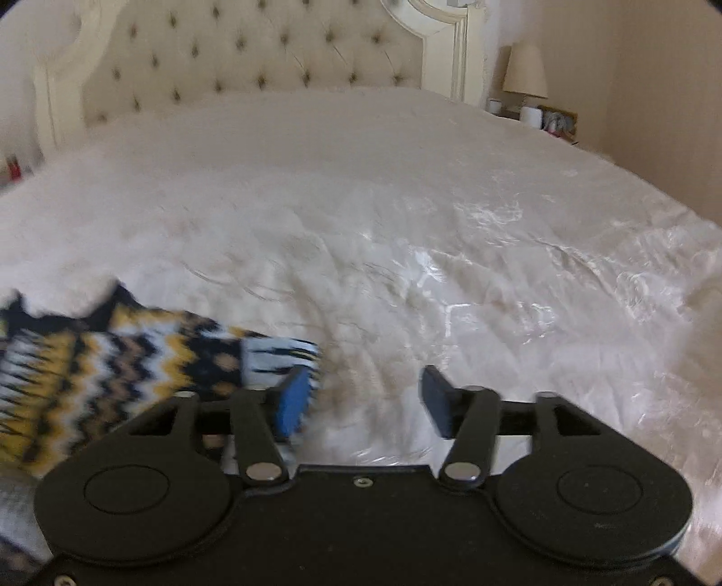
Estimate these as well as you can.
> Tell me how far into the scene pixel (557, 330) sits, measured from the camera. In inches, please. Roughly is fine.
8 in.
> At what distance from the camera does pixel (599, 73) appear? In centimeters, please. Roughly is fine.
108 cm.
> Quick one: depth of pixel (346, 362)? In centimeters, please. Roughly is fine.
19 cm.
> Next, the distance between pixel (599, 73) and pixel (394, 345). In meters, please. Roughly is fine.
1.84 m.
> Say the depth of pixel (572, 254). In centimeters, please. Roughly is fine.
28 cm.
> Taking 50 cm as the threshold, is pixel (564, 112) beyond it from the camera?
Yep.
